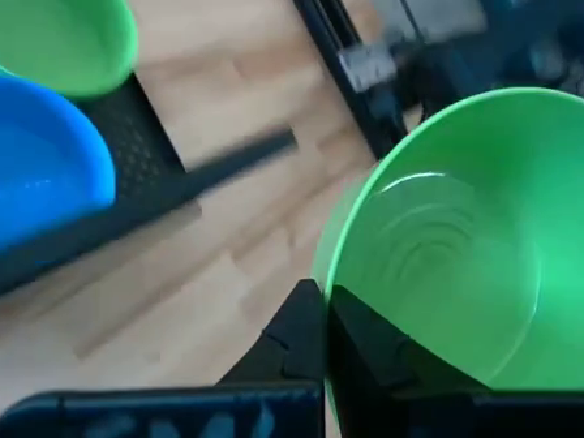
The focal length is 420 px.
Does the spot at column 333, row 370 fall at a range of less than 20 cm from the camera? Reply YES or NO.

YES.

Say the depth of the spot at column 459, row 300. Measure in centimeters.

14.9

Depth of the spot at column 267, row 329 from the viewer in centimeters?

7.8

